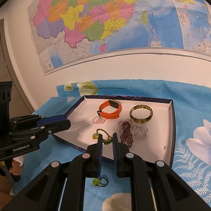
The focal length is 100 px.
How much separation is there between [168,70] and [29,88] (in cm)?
134.3

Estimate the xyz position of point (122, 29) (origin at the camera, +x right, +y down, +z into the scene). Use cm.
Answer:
(5.3, -24.6, 25.0)

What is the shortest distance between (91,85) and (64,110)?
6.19 inches

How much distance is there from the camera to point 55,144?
0.792 feet

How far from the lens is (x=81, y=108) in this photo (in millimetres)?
350

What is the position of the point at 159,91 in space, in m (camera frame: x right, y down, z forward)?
(0.178, -0.049, 0.291)

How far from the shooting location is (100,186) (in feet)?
0.425

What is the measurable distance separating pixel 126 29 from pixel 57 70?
0.445 m

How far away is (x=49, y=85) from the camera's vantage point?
2.173 feet

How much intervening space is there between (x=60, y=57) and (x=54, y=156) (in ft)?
1.532

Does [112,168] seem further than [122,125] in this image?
No

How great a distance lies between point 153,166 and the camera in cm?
6.3

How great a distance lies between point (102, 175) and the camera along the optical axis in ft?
0.490

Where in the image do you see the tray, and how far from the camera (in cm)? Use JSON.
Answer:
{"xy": [169, 129], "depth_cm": 18.4}

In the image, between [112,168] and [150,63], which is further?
[150,63]

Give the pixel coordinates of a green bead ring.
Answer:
[100, 180]

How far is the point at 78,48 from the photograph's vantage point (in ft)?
1.204

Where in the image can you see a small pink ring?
(98, 120)

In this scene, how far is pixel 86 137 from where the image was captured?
0.236m

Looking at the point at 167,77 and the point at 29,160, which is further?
the point at 167,77
